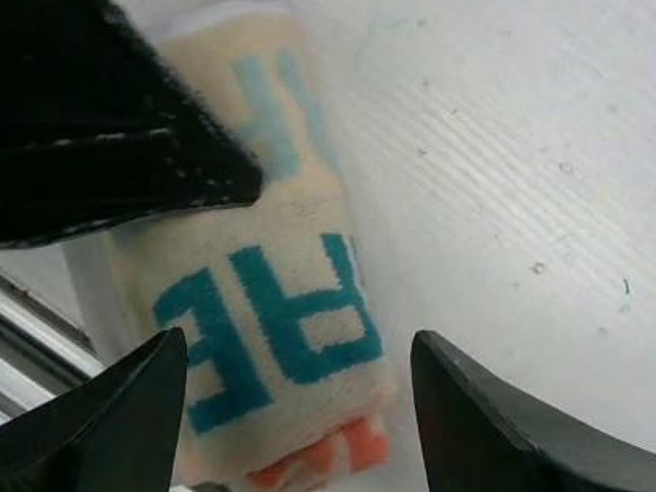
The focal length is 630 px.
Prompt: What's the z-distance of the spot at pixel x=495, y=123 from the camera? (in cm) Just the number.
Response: 22.2

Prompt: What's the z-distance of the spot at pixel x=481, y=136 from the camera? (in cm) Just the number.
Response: 22.2

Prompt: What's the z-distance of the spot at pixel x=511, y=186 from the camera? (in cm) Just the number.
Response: 22.2

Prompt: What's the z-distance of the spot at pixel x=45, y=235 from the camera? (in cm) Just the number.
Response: 14.6

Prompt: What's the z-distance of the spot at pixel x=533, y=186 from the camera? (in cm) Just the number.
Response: 22.2

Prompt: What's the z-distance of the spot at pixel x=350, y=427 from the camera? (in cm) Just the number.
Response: 18.2

